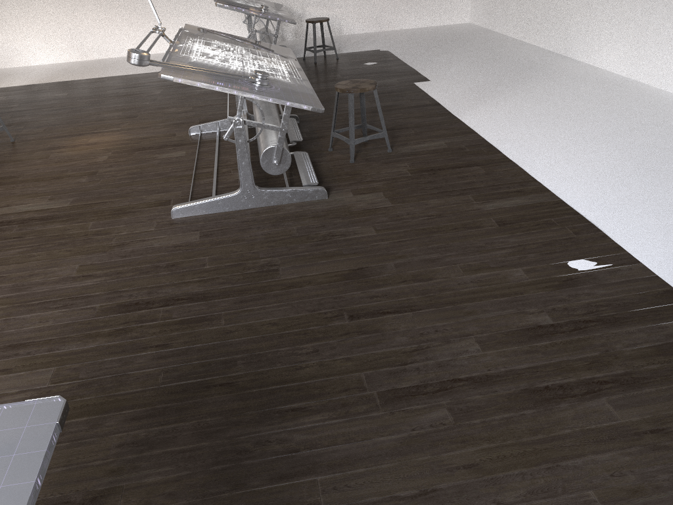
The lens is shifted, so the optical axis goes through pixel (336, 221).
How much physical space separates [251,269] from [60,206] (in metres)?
1.71

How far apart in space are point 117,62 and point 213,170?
17.7 feet

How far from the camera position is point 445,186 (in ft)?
12.3

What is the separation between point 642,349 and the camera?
2.25 m

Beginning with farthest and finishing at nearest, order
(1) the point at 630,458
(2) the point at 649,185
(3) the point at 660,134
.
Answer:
(3) the point at 660,134, (2) the point at 649,185, (1) the point at 630,458

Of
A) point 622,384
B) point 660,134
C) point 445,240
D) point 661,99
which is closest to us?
point 622,384

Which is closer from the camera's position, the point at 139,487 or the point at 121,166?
the point at 139,487

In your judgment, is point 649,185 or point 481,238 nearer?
point 481,238

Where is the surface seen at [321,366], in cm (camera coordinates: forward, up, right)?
(228, -57, -6)

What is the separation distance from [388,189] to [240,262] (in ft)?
3.87

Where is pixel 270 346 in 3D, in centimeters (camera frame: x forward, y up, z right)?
(241, -52, -27)

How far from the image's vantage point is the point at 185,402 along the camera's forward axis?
2.15 meters

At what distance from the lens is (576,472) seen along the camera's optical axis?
5.81 ft

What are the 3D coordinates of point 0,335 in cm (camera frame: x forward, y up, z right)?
(262, -51, -151)

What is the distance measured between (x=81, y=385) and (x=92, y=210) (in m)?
1.79

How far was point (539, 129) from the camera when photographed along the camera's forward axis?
465cm

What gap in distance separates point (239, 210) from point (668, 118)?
3.50m

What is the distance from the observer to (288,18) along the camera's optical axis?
680cm

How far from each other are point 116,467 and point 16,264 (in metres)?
1.76

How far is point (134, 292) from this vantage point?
2.87 m

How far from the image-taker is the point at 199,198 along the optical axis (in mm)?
3853

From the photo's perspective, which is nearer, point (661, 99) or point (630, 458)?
point (630, 458)

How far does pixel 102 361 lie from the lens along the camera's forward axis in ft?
7.88
